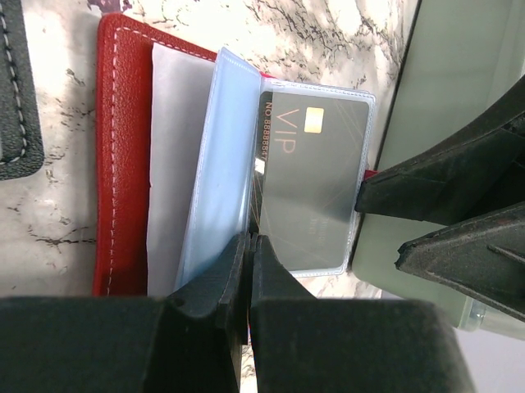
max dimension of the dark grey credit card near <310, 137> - 8 cm
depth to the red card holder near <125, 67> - 8 cm
